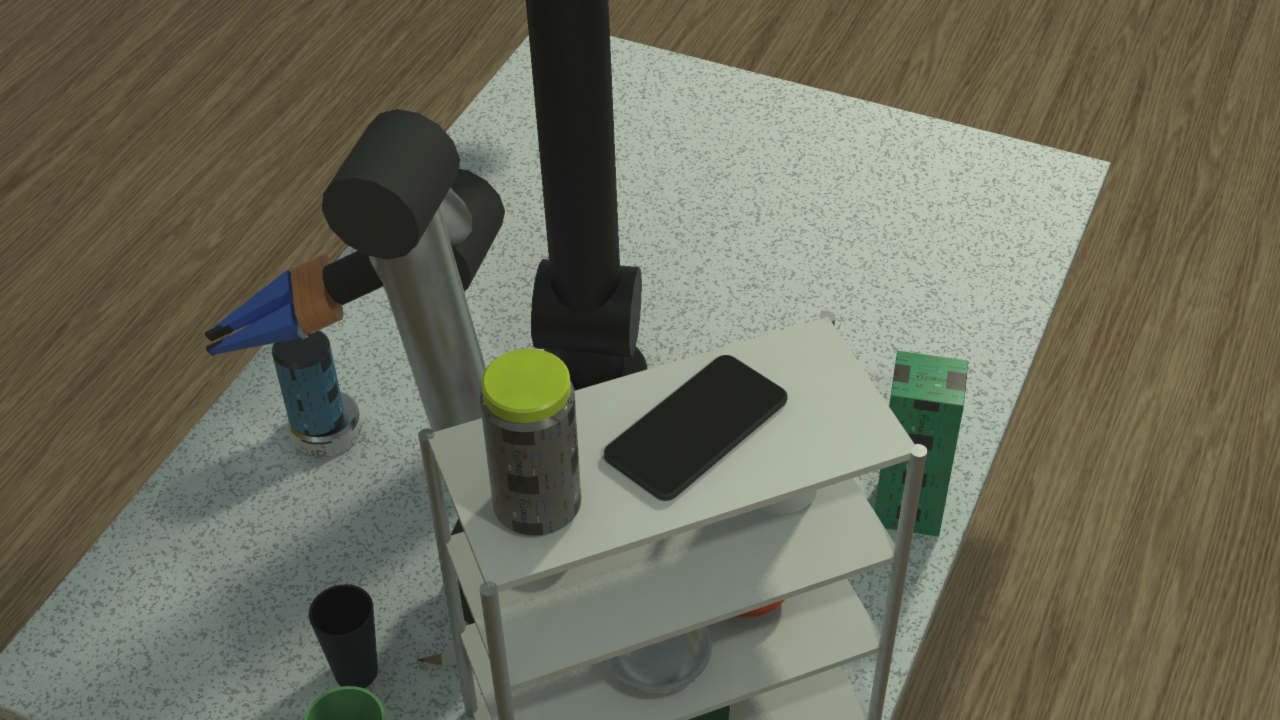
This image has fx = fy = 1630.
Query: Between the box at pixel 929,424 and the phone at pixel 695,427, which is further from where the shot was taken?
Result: box
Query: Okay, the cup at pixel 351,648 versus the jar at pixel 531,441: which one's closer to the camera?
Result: jar
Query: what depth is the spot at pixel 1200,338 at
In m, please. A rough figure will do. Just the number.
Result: 3.0
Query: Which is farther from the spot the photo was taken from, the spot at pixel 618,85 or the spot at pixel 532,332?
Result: spot at pixel 618,85
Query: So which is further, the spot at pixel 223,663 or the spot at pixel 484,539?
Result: spot at pixel 223,663
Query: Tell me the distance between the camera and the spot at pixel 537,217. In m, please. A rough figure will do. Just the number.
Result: 2.2
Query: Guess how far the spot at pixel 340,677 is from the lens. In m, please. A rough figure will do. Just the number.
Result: 1.7
